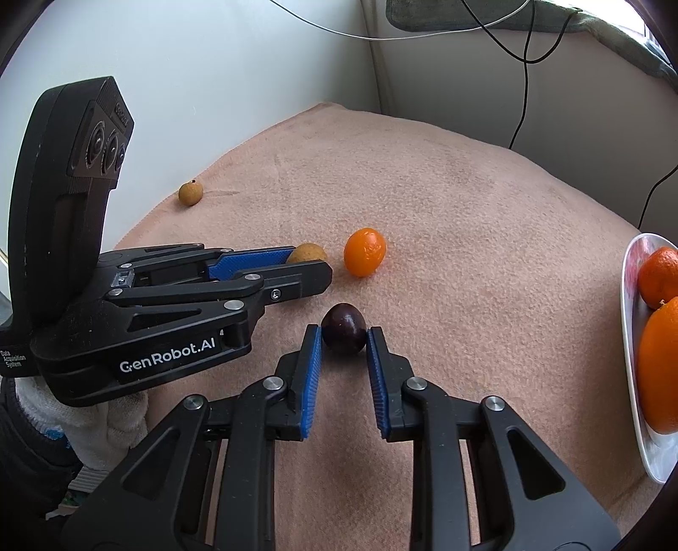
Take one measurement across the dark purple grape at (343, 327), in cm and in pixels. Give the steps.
Physical span ≈ 2.5 cm
Edges: (341, 303), (346, 355)
Span in pixels = √((346 - 341)² + (355 - 303)²) = 52 px
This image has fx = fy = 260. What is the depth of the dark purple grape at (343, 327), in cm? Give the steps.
Depth = focal length × physical span / span in pixels = 260 × 2.5 / 52 = 12.5 cm
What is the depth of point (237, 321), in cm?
8.0
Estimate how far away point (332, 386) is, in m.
0.12
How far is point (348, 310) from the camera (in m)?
0.12
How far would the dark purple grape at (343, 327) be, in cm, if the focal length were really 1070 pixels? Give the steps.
Depth = focal length × physical span / span in pixels = 1070 × 2.5 / 52 = 51.4 cm
